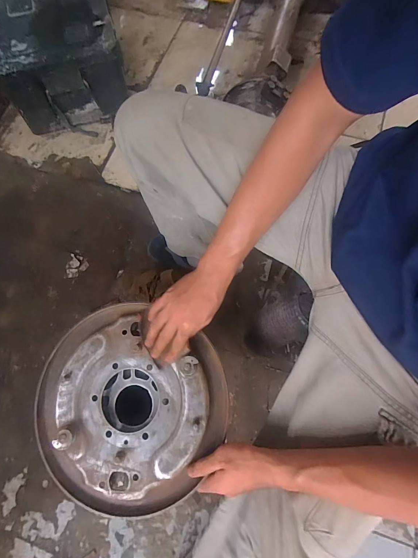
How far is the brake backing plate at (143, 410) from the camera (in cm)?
45.3
